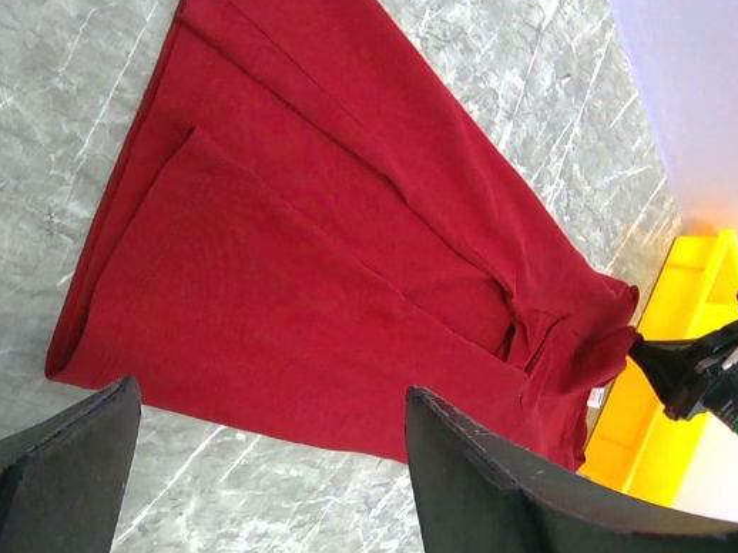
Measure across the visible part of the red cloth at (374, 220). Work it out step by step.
Physical size ~ 26.7 cm
Opposite edges: (315, 445), (418, 54)
Size in the image = sqrt((418 - 315)**2 + (445 - 54)**2) = 404 px
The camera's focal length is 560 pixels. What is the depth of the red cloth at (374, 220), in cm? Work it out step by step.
Depth = focal length * physical size / size in the image = 560 * 26.7 / 404 = 37.0 cm
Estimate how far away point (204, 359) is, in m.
0.317
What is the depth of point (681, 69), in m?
0.538
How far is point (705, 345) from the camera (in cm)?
49.6
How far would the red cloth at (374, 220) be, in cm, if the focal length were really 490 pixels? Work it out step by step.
Depth = focal length * physical size / size in the image = 490 * 26.7 / 404 = 32.4 cm
